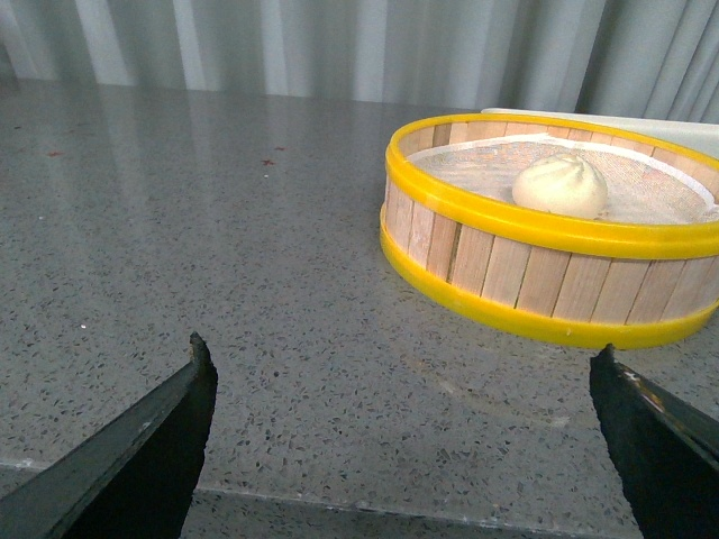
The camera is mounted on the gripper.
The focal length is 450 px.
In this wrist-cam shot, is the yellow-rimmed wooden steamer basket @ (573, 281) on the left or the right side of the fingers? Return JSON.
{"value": "right"}
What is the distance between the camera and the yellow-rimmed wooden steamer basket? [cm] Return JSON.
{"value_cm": 20.9}
